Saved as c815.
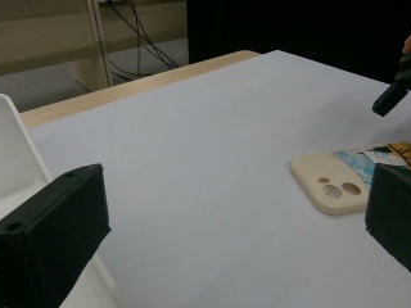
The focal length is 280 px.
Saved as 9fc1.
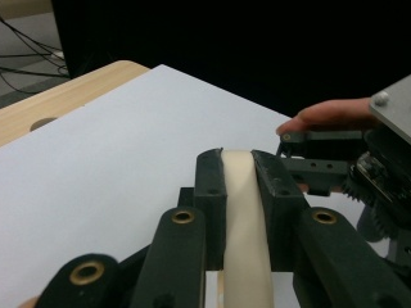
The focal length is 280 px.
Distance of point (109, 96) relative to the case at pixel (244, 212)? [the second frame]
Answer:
Around 40.1 cm.
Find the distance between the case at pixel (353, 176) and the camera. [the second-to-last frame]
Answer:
28.5 cm from the camera.
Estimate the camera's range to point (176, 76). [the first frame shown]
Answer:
56.5 cm or so.
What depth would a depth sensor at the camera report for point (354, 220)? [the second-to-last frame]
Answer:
25.2 cm from the camera.
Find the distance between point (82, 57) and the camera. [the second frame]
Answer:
Roughly 131.4 cm from the viewpoint.
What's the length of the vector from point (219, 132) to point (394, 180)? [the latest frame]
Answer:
Straight line: 28.1 cm.
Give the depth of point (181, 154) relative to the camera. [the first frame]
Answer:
Depth: 32.6 cm.
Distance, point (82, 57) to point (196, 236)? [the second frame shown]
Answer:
Just about 145.6 cm.
